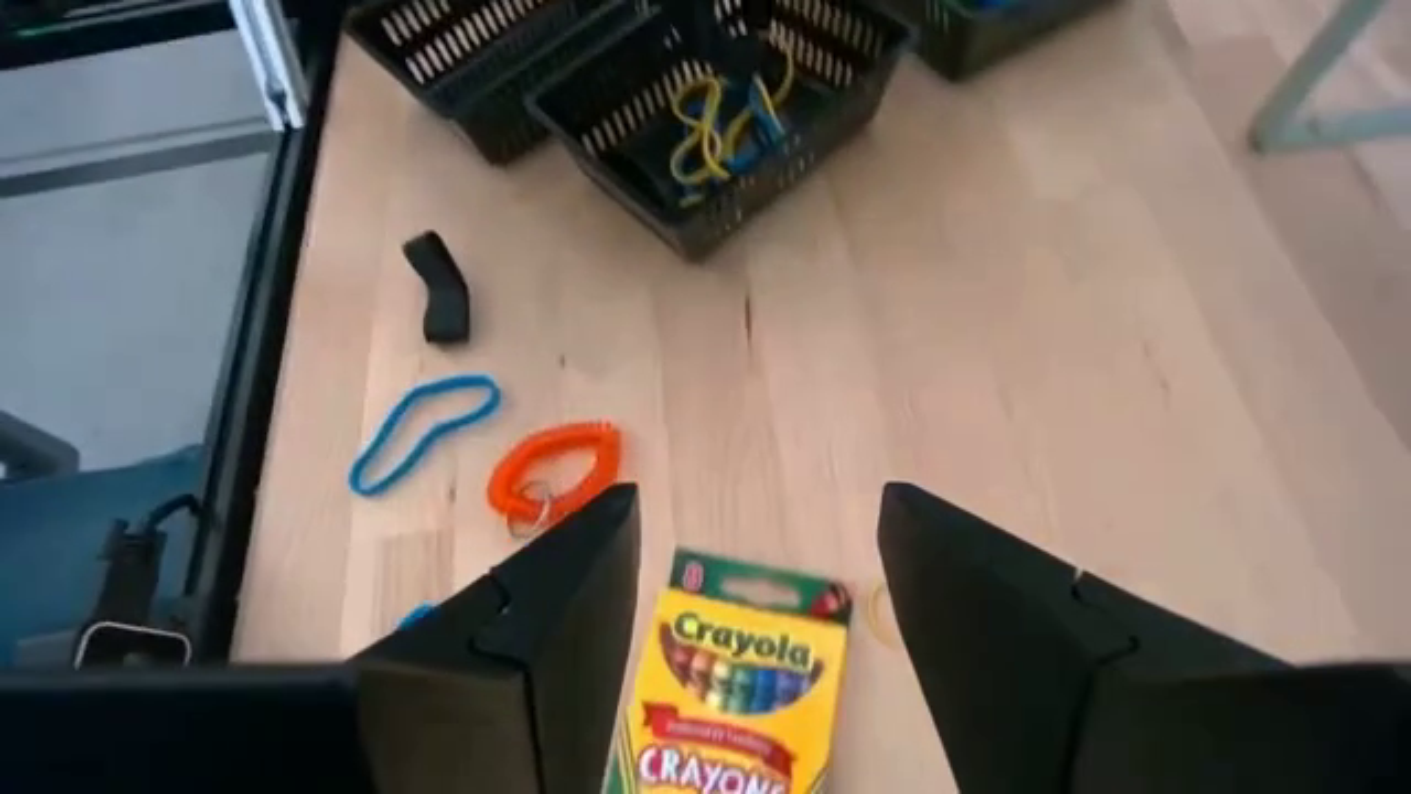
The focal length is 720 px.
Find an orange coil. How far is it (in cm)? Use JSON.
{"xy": [552, 468], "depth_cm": 30.9}
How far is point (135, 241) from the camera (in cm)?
156.5
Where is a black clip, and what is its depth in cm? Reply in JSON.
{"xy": [442, 287], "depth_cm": 34.6}
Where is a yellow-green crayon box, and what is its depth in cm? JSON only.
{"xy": [739, 684], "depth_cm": 25.2}
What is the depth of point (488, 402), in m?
0.324
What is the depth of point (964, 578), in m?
0.080
